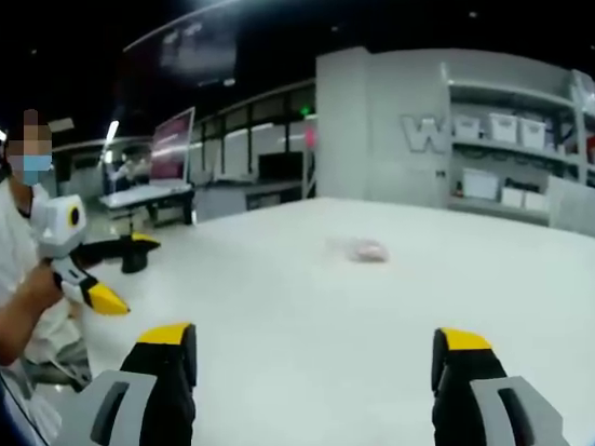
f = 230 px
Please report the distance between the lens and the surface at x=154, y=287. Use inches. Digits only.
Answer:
10.2
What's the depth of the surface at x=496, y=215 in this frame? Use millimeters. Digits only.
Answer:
1319
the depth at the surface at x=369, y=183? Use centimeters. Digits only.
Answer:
217.3
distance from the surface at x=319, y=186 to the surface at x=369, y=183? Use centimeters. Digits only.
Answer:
56.1
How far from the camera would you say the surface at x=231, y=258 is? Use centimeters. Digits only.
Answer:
37.0
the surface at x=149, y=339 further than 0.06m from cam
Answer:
yes
